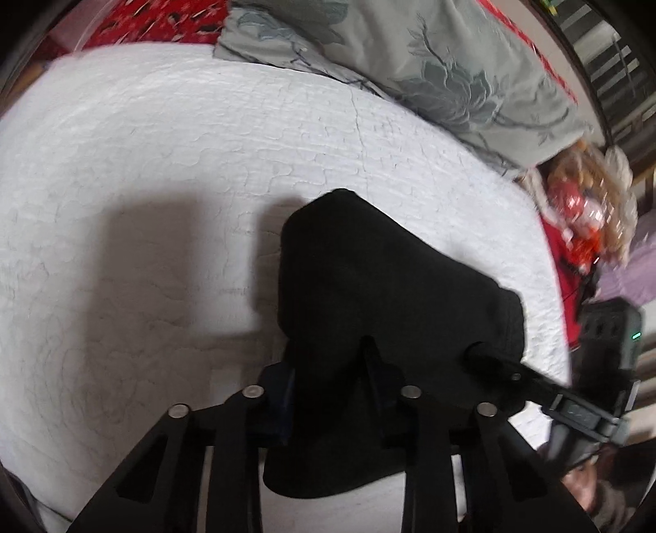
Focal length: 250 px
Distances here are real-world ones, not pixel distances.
line length point x=171, y=272 to point x=508, y=276: 0.364 m
lens-to-white quilt near x=143, y=183 distance: 0.128 m
nearest to cam (the black pants near x=368, y=295|the grey flowered pillow near x=431, y=74): The black pants
camera-to-point x=171, y=272 distance: 0.122 m
point x=370, y=127 depth (from camera): 0.245 m
point x=320, y=424/point x=467, y=179 closer to camera: Point x=320, y=424
larger camera distance point x=508, y=276 or point x=260, y=353: Point x=508, y=276
d(the black pants near x=368, y=295, the white quilt near x=143, y=183): 0.164 m
